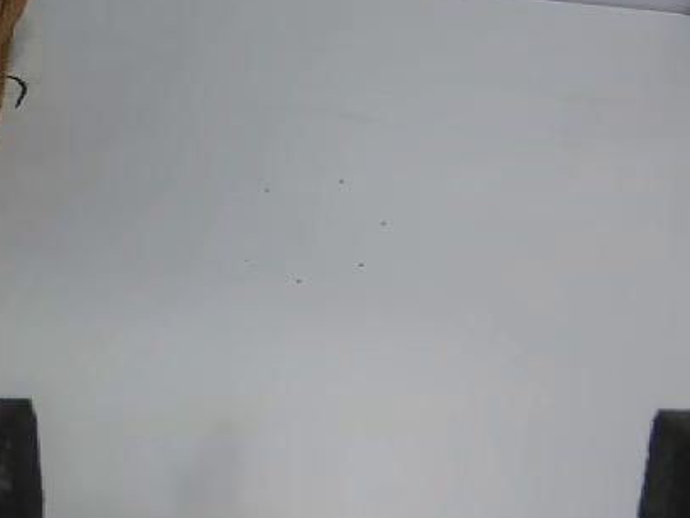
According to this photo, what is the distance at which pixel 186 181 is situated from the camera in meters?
0.532

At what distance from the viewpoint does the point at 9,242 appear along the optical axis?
0.487m

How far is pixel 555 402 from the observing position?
1.422 ft

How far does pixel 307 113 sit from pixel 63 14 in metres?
0.219

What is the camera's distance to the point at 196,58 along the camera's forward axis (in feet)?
2.054

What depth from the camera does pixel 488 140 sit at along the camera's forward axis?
579mm

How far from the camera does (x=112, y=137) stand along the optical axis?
1.827ft

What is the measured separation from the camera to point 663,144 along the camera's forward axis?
23.13 inches

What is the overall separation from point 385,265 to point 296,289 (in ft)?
0.178

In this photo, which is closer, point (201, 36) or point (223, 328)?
point (223, 328)

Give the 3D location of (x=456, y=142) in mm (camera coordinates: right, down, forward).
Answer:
(74, -78, 575)

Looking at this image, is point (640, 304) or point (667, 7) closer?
point (640, 304)

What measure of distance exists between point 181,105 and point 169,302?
7.04 inches

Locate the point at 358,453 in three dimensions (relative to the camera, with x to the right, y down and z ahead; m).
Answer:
(0.006, 0.090, 0.406)

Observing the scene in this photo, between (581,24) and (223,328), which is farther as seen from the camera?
(581,24)

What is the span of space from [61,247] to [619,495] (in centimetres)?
31.9

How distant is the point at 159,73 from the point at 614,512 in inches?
16.28

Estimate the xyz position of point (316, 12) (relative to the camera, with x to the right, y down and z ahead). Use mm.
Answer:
(-23, -195, 682)

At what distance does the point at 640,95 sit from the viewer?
2.056ft

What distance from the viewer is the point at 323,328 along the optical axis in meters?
0.456

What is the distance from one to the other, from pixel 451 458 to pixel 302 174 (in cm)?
21.3
